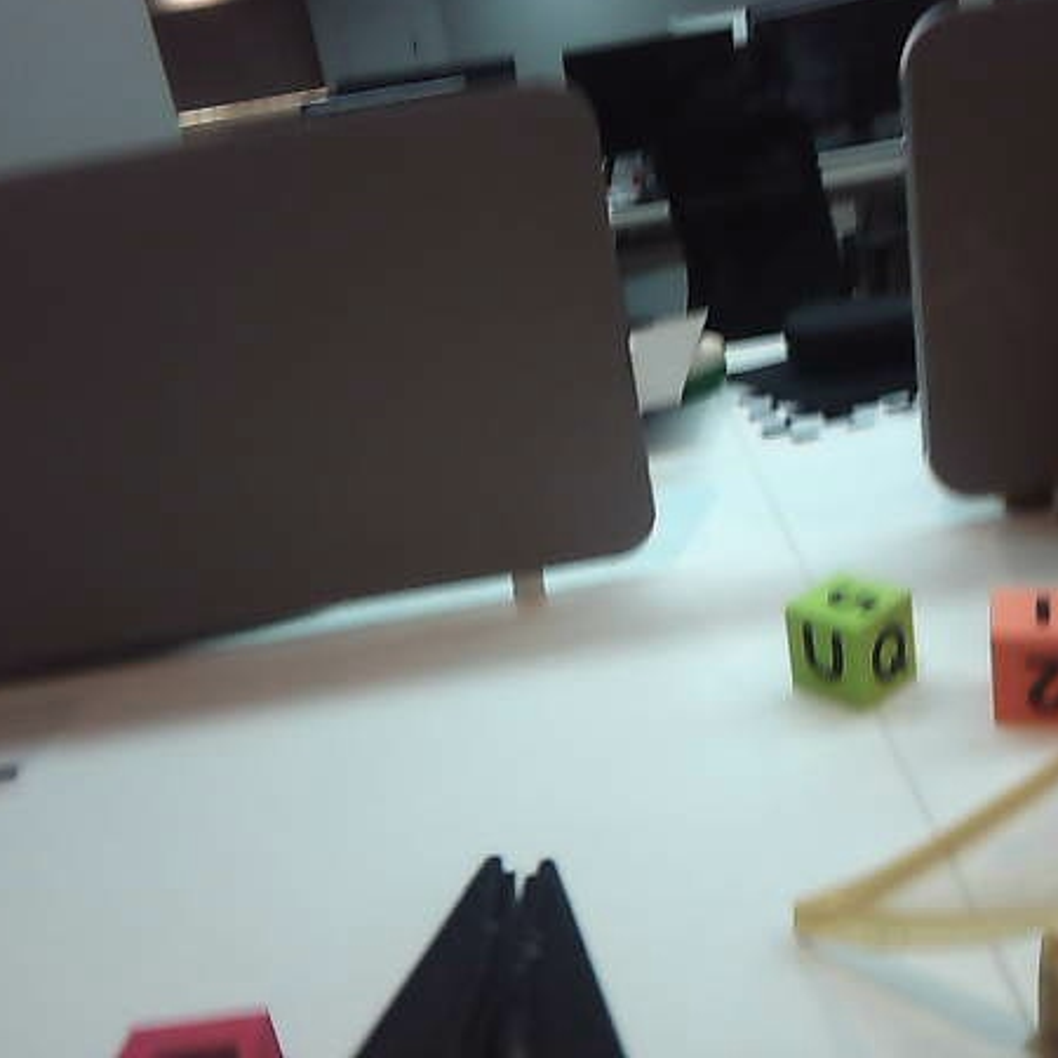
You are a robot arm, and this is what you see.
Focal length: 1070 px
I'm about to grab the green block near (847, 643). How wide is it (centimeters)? 7.0 cm
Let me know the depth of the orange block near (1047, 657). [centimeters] 53.8 cm
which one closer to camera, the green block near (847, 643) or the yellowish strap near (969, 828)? the yellowish strap
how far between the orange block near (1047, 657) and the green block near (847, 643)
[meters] 0.099 m
